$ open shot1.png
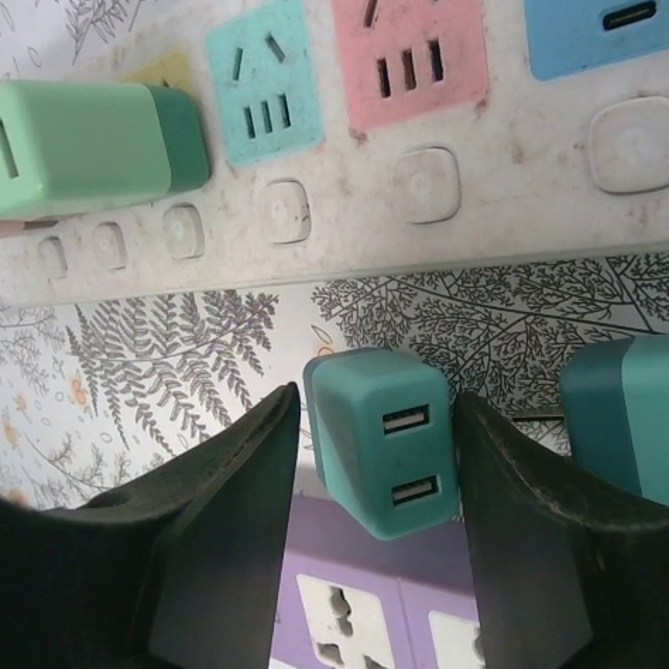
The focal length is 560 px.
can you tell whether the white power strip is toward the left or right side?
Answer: right
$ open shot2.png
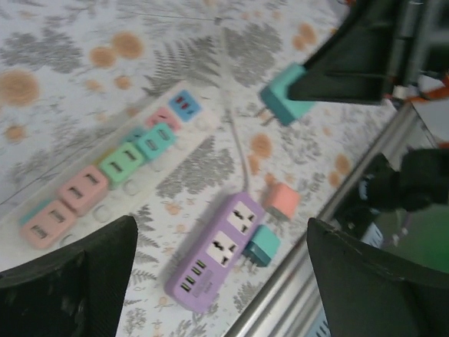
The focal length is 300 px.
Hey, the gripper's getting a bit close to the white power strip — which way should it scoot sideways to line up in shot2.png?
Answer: left
